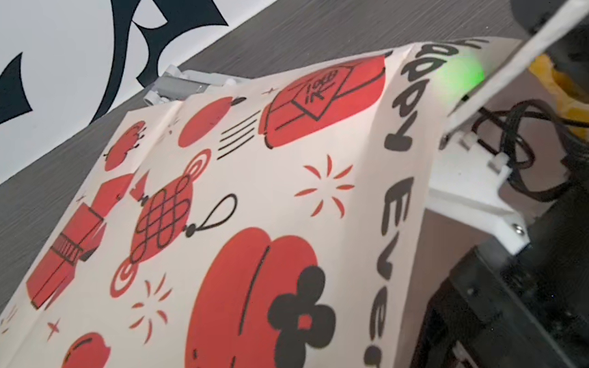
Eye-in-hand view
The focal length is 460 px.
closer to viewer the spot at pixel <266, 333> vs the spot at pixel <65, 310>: the spot at pixel <266, 333>
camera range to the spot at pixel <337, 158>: 16 cm
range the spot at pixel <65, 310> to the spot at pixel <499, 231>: 20 cm
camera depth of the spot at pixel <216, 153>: 22 cm
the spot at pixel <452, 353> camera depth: 16 cm
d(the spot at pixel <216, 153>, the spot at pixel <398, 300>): 14 cm
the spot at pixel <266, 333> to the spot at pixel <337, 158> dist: 6 cm
